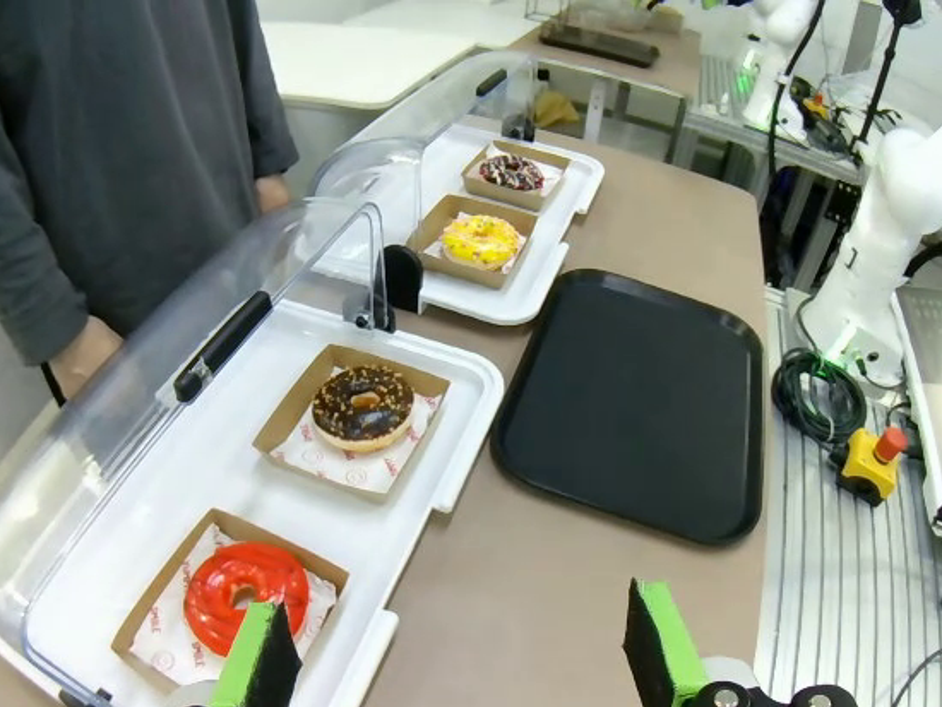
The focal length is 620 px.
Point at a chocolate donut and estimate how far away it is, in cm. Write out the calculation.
Position in the image: (362, 406)
Edges: (312, 409), (411, 409)
Size in the image = 411 − 312 = 99 px
Real size ≈ 8.9 cm
Depth = focal length × real size / size in the image = 620 × 8.9 / 99 = 55.7 cm
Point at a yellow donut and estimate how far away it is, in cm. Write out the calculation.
Position in the image: (480, 240)
Edges: (442, 243), (518, 243)
Size in the image = 518 − 442 = 76 px
Real size ≈ 9.3 cm
Depth = focal length × real size / size in the image = 620 × 9.3 / 76 = 75.9 cm
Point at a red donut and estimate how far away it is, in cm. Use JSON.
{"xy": [240, 565], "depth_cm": 44.0}
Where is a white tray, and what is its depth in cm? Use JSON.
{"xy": [202, 466], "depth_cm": 53.4}
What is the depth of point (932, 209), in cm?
57.6
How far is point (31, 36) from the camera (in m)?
0.408
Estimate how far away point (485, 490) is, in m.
0.537
